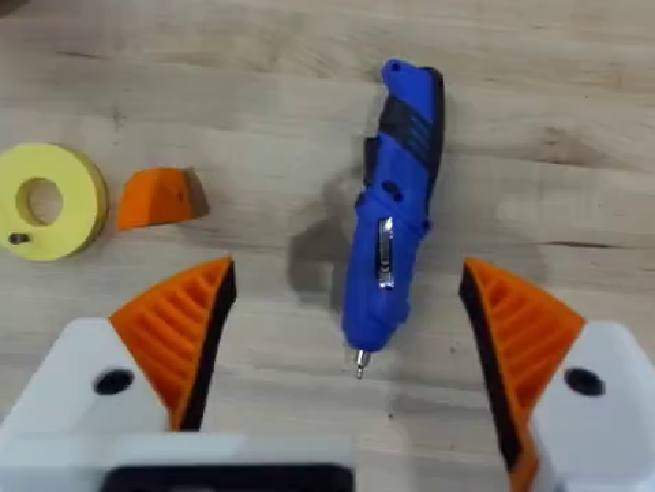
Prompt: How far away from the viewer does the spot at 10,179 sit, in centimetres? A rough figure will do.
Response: 38 cm.

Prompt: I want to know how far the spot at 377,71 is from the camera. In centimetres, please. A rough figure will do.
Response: 38 cm.

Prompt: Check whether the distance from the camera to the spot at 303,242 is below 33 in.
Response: Yes.

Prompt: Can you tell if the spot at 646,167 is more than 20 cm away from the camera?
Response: Yes.

